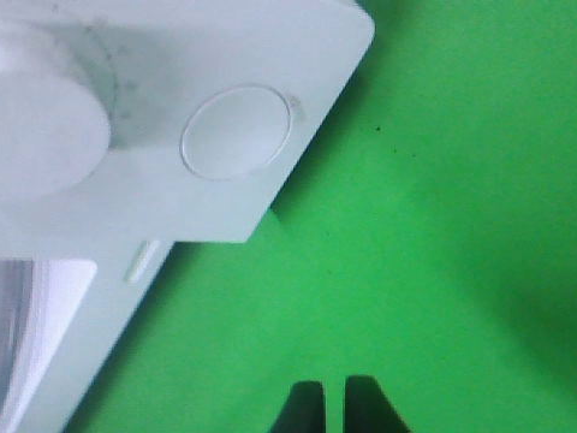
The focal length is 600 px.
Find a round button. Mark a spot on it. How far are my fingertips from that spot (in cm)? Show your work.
Where the fingertips would meet: at (321, 422), depth ≈ 12.0 cm
Round button: at (238, 131), depth ≈ 16.2 cm
Forward = object depth − fingertip depth = 16.2 − 12.0 = 4.2 cm
Right of the fingertips ≈ -2.2 cm
Down from the fingertips ≈ -6.8 cm
Distance = √(forward² + right² + down²) = √(4.2² + (-2.2)² + (-6.8)²) = 8.3 cm
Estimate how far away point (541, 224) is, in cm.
15.1
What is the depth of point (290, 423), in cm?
9.8
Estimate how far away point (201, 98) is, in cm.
14.9
